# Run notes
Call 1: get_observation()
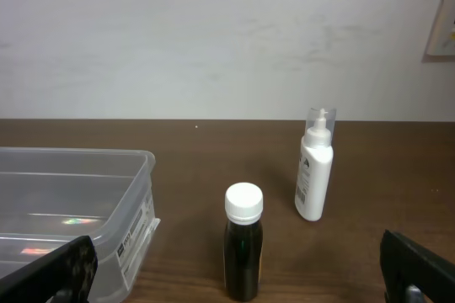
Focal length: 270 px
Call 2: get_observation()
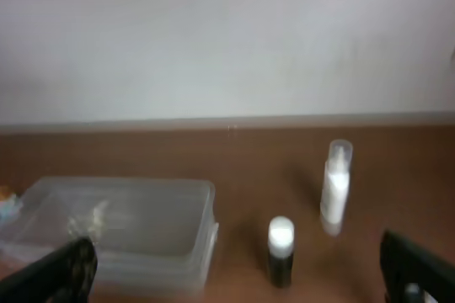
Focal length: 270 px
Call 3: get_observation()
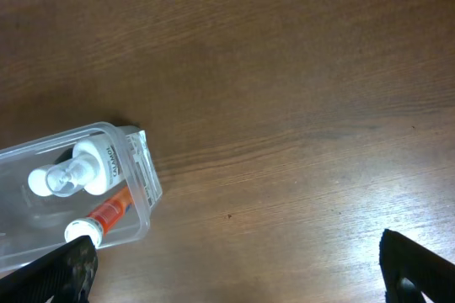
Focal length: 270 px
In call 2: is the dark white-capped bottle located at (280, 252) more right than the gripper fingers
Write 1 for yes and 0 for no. 1
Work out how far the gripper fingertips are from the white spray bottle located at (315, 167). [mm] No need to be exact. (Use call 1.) 226 millimetres.
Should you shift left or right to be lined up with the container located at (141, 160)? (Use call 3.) Left.
